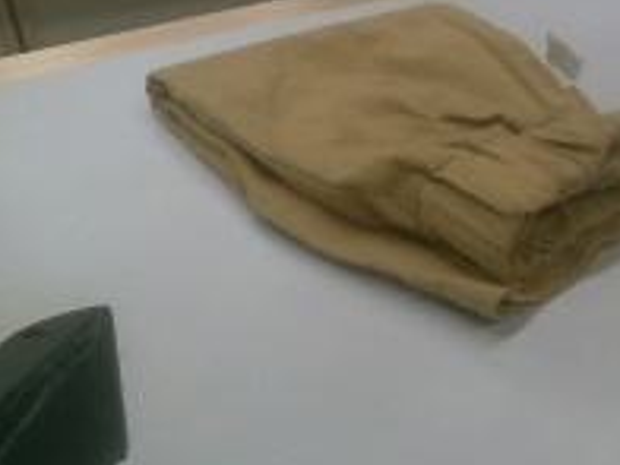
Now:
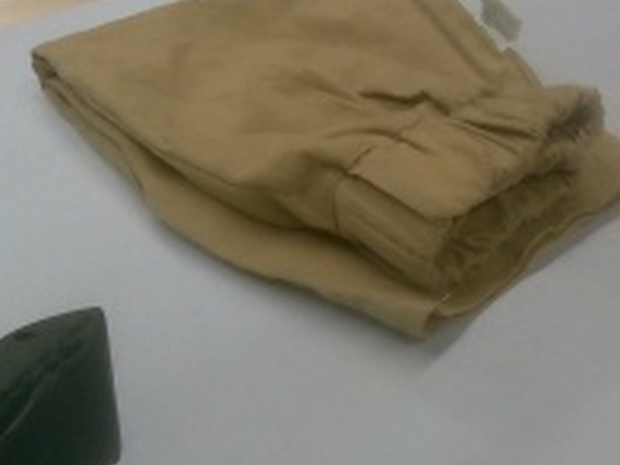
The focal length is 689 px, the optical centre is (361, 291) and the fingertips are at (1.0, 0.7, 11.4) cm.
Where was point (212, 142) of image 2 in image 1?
[310, 150]
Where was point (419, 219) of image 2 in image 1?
[495, 215]
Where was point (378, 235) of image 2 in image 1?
[457, 230]
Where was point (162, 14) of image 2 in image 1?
[261, 48]
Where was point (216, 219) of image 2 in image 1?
[311, 217]
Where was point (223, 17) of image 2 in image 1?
[312, 53]
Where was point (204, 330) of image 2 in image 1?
[298, 308]
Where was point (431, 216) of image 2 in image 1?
[507, 212]
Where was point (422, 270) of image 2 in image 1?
[495, 261]
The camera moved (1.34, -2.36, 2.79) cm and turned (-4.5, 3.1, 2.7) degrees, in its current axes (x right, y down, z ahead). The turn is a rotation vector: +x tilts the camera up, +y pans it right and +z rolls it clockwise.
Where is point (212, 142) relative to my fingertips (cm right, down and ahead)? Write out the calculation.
In image 1: (310, 150)
Lens distortion: small
With the camera's turn undone = (310, 150) rotated by (4.5, -3.1, -2.7) degrees = (263, 95)
Parallax in x = 263 − 212 = 51 px
Pixels from centre = 263 − 361 = -98 px
Depth = (focal length × move right − pixels from centre × move ahead) ÷ parallax = (689 × 1.34 − (-98) × 2.79) ÷ 51 = (923.26 − (-273.42)) ÷ 51 = 1196.68 ÷ 51 = 23.5 cm
Right of the camera = (x − centre x) × depth ÷ focal length = (212 − 361) × 23.5 ÷ 689 = -5.1 cm
Down from the camera = (y − centre y) × depth ÷ focal length = (142 − 291) × 23.5 ÷ 689 = -5.1 cm
From the fingertips = (right, down, depth) − fingertips = (-5.1, -5.1, 23.5) − (1.0, 0.7, 11.4) = (-6.1, -5.8, 12.1) cm
Between the fingers? no
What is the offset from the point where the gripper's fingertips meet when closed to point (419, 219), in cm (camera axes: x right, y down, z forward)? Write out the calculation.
In image 1: (495, 215)
Lens distortion: small
With the camera's turn undone = (495, 215) rotated by (4.5, -3.1, -2.7) degrees = (453, 155)
Parallax in y = 155 − 219 = -64 px
Pixels from centre = 155 − 291 = -136 px
Depth = (focal length × move down − pixels from centre × move ahead) ÷ parallax = (689 × (-2.36) − (-136) × 2.79) ÷ (-64) = (-1626.04 − (-379.44)) ÷ (-64) = -1246.6 ÷ (-64) = 19.5 cm
Right of the camera = (x − centre x) × depth ÷ focal length = (419 − 361) × 19.5 ÷ 689 = 1.6 cm
Down from the camera = (y − centre y) × depth ÷ focal length = (219 − 291) × 19.5 ÷ 689 = -2.0 cm
From the fingertips = (right, down, depth) − fingertips = (1.6, -2.0, 19.5) − (1.0, 0.7, 11.4) = (0.6, -2.7, 8.1) cm
Between the fingers? no
